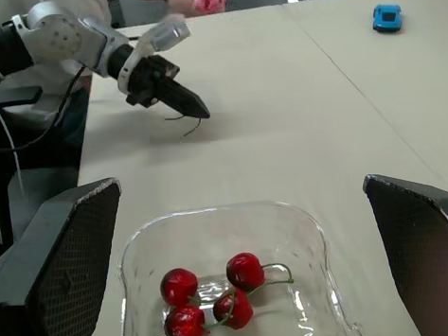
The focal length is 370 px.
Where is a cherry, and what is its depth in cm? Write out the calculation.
Location: (184, 324)
Endpoints: (164, 326), (204, 326)
Apparent span = 204 - 164 = 40 px
Actual span: about 3.0 cm
Depth = focal length * actual span / apparent span = 370 * 3.0 / 40 = 27.8 cm
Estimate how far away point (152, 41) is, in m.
0.434
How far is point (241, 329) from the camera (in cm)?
29.2
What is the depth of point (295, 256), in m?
0.332
